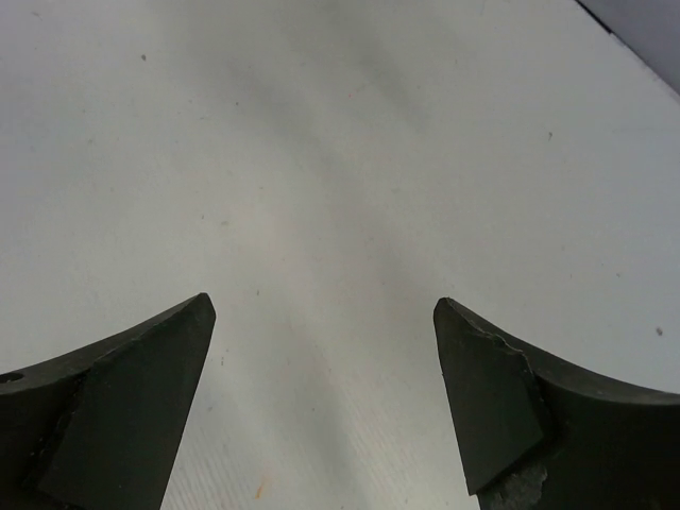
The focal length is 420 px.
Of the two, pixel x=445, y=199 and pixel x=219, y=405, which one is farther back?
=> Pixel x=445, y=199.
Pixel x=30, y=163 closer than pixel x=387, y=435?
=> No.
Find the distance between pixel x=277, y=438 and the camera. Don't use digits.
=> Eleven inches.
i need the depth for pixel x=283, y=284
Don't use digits.
=> Thirteen inches.
Find the depth of pixel x=86, y=279. Don't use digits.
=> Twelve inches.
